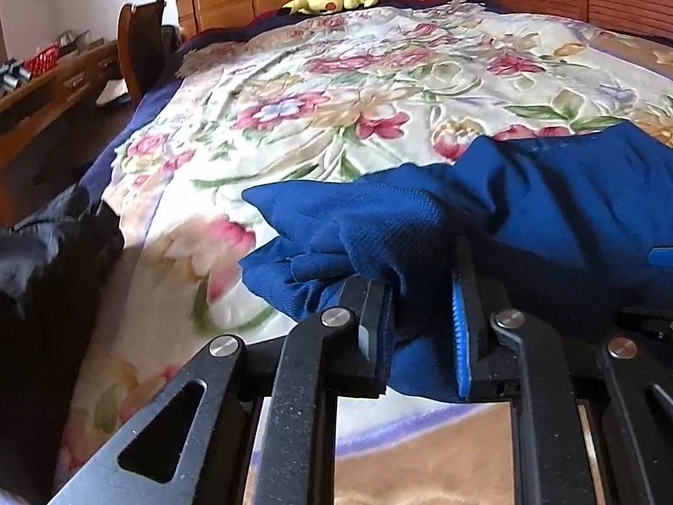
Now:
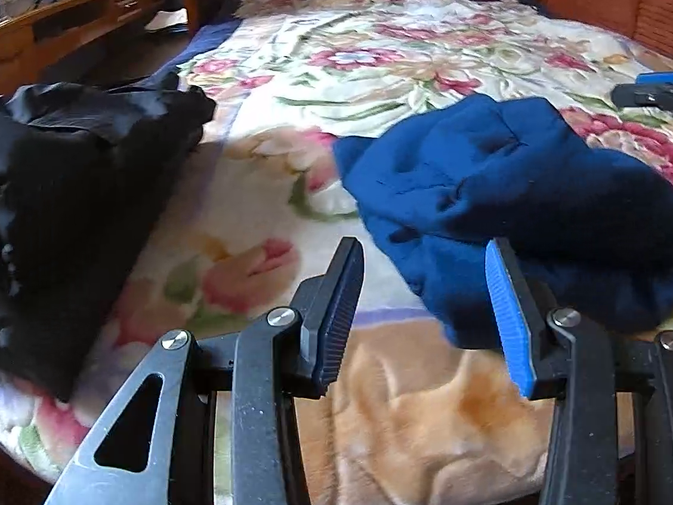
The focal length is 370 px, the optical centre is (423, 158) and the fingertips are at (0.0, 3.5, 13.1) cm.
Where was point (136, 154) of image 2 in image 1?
[38, 304]
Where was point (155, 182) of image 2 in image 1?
[67, 317]
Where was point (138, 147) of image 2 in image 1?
[38, 296]
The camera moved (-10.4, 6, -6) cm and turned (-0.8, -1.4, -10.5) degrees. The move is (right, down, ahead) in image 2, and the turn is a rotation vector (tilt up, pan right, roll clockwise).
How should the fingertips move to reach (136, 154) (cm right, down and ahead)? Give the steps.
Match in image 1: (38, 304)
Lens distortion: too large to triangulate
Depth by eye ~ 21.7 cm
Right of the camera ~ -21.6 cm
Down from the camera ~ -0.3 cm
Offset = (right, down, depth) - fingertips = (-21.6, -0.3, 21.7) - (0.0, 3.5, 13.1) = (-21.6, -3.8, 8.6) cm
Is that point where the fingertips would close? no
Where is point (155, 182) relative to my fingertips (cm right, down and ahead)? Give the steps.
Match in image 1: (67, 317)
Lens distortion: too large to triangulate
Depth by eye ~ 25.7 cm
Right of the camera ~ -23.1 cm
Down from the camera ~ 2.0 cm
Offset = (right, down, depth) - fingertips = (-23.1, 2.0, 25.7) - (0.0, 3.5, 13.1) = (-23.1, -1.5, 12.6) cm
Is that point where the fingertips would close? no
